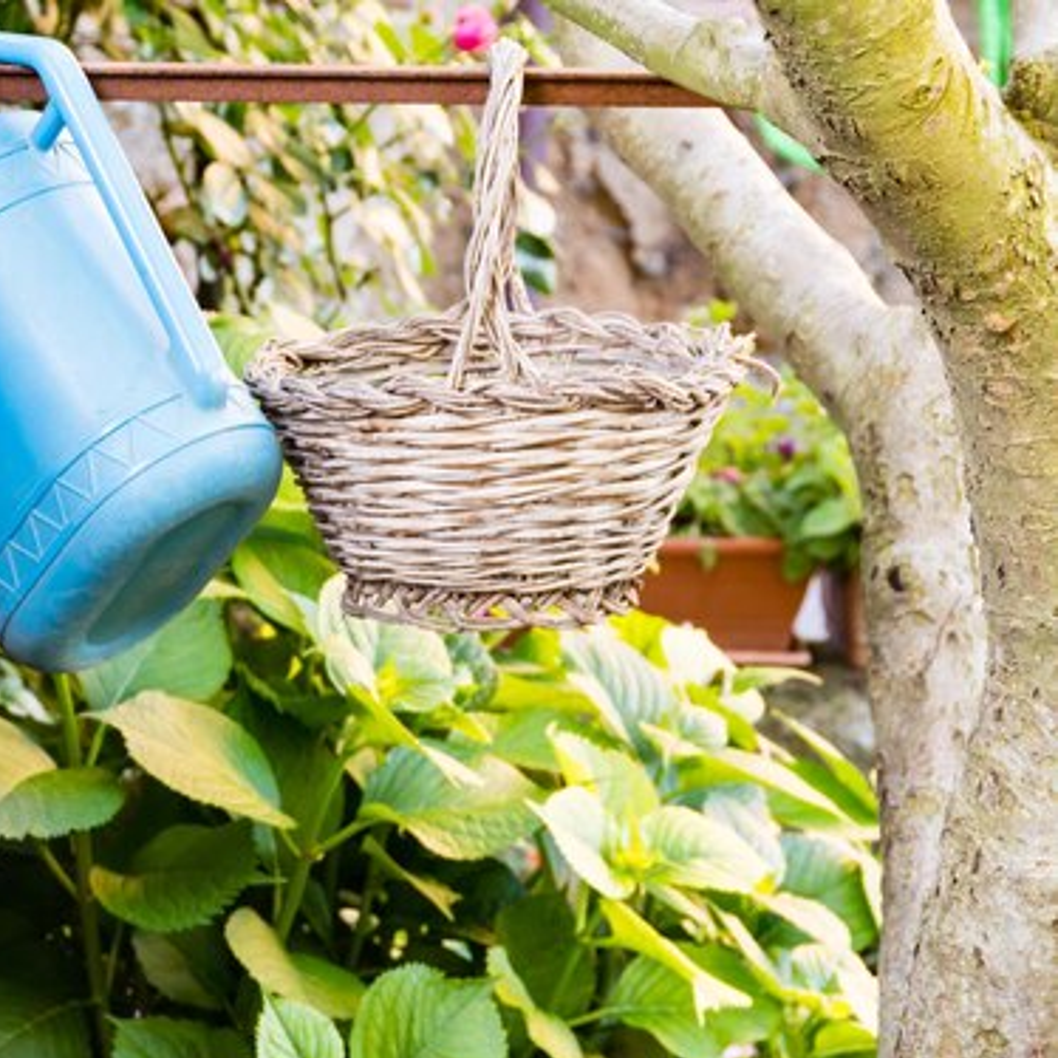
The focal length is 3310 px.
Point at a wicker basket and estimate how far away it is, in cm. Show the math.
Pixel: (496, 434)
Endpoints: (343, 570), (722, 326)
Size in the image = sqrt((722 - 343)^2 + (570 - 326)^2) = 451 px
Physical size ≈ 23.9 cm
Distance from the camera = focal length * physical size / size in the image = 3310 * 23.9 / 451 = 175.4 cm
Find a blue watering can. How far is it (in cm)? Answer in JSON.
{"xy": [35, 374], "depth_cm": 174.0}
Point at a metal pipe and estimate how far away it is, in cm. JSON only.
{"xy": [106, 83], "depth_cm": 183.7}
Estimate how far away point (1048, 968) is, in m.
1.94
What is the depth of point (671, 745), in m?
2.71
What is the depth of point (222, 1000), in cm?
255.1
